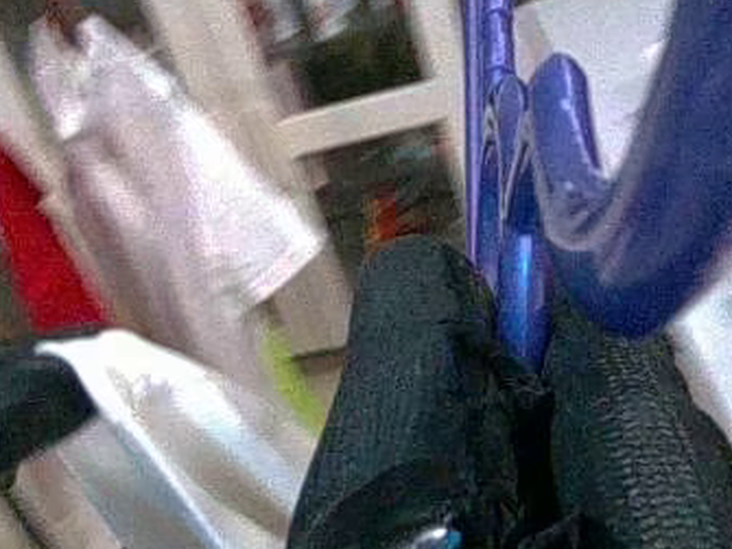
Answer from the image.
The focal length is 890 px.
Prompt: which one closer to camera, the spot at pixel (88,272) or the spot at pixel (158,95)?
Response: The spot at pixel (158,95).

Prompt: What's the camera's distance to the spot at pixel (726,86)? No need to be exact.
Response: About 5 cm.

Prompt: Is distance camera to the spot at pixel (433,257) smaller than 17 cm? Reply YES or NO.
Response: YES.

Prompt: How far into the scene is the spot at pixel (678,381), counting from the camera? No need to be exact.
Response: About 7 cm.

